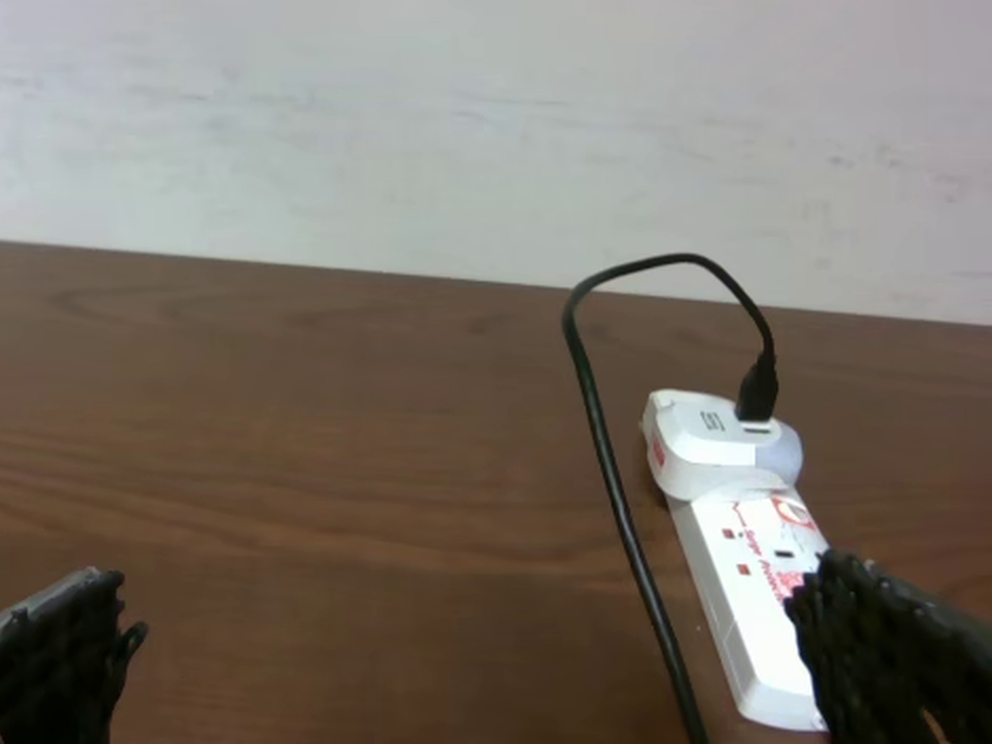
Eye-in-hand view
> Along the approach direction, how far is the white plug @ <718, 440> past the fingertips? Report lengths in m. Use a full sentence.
The remaining forward travel before the fingers are even with the white plug @ <718, 440> is 0.218 meters.
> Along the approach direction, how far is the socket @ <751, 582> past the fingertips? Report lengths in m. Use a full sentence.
The remaining forward travel before the fingers are even with the socket @ <751, 582> is 0.162 meters.
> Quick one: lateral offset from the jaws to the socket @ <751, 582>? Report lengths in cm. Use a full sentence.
The left/right gap between the gripper fingers and the socket @ <751, 582> measures 13.2 centimeters right.
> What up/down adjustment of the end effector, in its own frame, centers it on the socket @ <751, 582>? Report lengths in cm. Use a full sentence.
In the gripper frame, the vertical correction needed to align with the socket @ <751, 582> is 13.3 centimeters down.
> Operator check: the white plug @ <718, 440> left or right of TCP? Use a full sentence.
To line up with the white plug @ <718, 440>, the gripper must shift right.
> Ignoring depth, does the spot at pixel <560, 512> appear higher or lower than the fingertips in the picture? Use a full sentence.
In the picture, the spot at pixel <560, 512> appears higher than the fingertips.
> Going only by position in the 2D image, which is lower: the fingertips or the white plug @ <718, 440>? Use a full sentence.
In the 2D image, the fingertips appear lower than the white plug @ <718, 440>.
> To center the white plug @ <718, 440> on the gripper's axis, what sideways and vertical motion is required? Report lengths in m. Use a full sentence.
To center the white plug @ <718, 440> on the tool axis, the gripper moves 0.131 meters right and 0.094 meters down.
